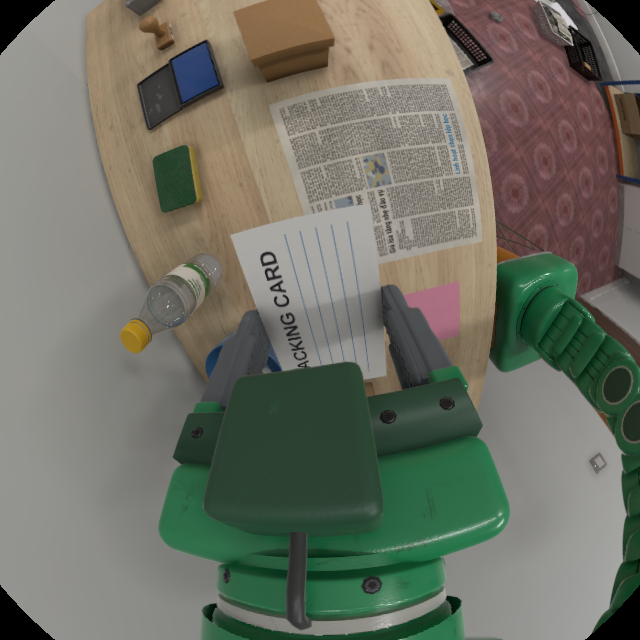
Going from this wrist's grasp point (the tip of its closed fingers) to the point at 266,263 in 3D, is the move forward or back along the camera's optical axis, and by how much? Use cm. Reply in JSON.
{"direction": "back", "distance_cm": 2.3}

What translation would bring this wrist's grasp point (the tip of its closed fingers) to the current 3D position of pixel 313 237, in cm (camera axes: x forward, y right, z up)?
(-3.1, -0.5, 4.1)

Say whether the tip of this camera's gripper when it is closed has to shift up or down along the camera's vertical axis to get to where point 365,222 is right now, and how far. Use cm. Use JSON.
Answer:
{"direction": "up", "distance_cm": 4.8}

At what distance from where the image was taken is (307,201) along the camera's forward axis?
339mm

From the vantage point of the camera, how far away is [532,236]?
45.77 inches

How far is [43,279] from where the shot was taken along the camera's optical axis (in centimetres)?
18.0

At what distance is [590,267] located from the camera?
47.89 inches

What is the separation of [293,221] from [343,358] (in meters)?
0.099

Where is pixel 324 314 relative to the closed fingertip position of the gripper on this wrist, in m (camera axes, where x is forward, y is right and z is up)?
(-0.004, 0.001, 0.001)

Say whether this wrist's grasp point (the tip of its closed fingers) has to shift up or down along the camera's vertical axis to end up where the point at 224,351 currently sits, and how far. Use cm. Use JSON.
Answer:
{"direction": "down", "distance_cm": 1.9}

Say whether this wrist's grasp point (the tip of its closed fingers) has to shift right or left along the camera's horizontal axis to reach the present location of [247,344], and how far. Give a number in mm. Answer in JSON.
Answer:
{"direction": "left", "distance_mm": 39}

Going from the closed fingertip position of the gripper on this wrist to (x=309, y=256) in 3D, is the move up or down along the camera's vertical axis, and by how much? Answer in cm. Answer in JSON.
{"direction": "up", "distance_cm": 3.2}

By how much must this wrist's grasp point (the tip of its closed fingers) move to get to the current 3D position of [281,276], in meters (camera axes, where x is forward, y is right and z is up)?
(-0.018, -0.023, 0.022)

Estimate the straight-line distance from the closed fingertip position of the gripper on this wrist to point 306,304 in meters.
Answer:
0.014

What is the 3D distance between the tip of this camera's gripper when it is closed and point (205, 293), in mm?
236

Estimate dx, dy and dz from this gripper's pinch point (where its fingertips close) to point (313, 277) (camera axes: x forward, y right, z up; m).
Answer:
(-0.018, -0.005, 0.021)

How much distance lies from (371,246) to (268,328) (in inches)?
3.23

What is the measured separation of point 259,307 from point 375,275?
72 millimetres

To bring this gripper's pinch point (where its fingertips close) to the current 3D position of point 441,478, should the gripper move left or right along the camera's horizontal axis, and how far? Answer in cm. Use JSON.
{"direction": "right", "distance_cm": 2.7}

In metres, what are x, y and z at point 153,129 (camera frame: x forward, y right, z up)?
(0.260, -0.273, 0.312)
